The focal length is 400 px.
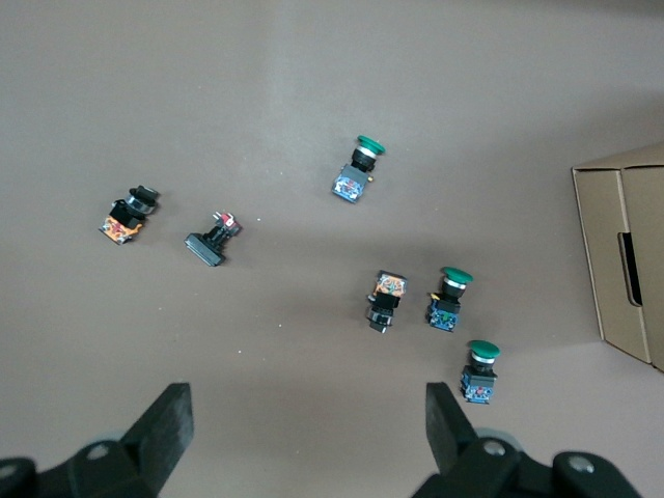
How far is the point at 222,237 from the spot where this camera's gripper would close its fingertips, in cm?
37.5

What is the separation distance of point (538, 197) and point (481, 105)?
140 millimetres

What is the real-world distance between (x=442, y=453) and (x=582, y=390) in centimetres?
55.4

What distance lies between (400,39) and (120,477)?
0.521 meters

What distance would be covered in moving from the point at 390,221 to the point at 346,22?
250 mm

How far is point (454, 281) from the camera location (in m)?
0.510

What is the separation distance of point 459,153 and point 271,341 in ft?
1.150

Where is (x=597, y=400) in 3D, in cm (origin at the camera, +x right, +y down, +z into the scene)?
(37.1, 21.3, 56.2)

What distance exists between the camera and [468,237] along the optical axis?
526mm

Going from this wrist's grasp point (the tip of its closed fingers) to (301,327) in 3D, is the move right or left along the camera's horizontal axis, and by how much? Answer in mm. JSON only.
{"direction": "left", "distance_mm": 34}

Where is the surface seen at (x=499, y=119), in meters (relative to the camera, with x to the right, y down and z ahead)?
(0.208, -0.165, 0.503)

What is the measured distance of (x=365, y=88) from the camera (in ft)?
1.630

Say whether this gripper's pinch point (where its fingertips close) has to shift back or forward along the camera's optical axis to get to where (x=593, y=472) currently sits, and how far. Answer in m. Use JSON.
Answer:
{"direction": "back", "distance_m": 0.073}

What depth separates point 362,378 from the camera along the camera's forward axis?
0.556m

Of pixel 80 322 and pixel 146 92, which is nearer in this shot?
pixel 146 92

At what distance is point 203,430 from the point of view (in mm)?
568

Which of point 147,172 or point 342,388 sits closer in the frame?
point 147,172

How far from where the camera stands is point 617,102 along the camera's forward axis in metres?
0.500

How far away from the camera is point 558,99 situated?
499 mm

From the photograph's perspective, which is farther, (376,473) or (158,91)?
(376,473)

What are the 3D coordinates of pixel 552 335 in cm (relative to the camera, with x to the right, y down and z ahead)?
(29.9, 11.7, 54.7)

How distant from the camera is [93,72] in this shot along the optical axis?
49.2 centimetres

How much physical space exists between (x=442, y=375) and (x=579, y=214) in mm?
281

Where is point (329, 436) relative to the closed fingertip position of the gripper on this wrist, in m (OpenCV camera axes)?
(0.003, 0.205, 0.406)

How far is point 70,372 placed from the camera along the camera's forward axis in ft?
1.814
